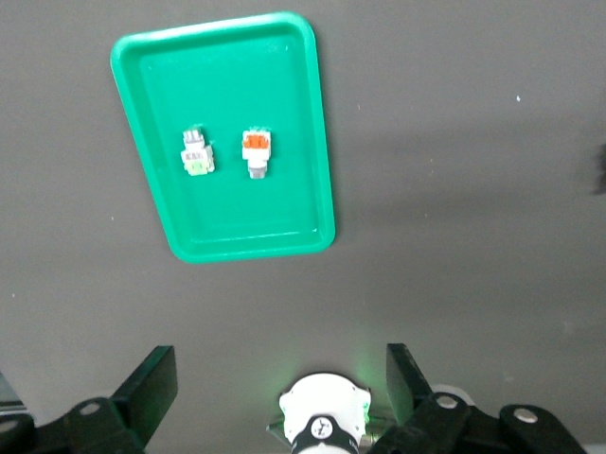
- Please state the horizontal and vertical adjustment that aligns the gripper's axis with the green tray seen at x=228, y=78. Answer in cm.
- Left 9.5 centimetres, up 23.9 centimetres.
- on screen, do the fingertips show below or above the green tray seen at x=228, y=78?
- Below.
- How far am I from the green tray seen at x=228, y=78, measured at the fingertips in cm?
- 43.6 centimetres.
